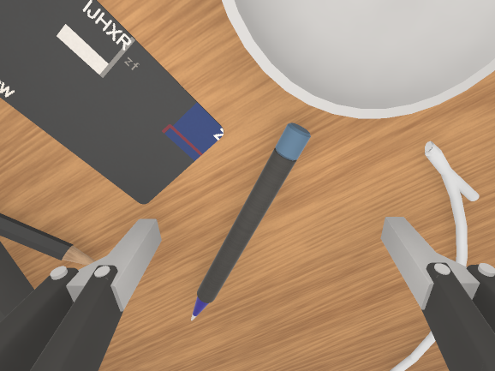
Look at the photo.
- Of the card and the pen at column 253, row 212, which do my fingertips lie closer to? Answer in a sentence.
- It would be the pen.
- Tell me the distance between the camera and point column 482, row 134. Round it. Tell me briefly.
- Close to 4 in.
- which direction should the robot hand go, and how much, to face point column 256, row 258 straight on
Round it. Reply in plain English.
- 0 in to the left and 1 in down to line up with point column 256, row 258.
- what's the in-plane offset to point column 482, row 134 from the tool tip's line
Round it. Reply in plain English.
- Needs 4 in to the right and 2 in up to point at point column 482, row 134.
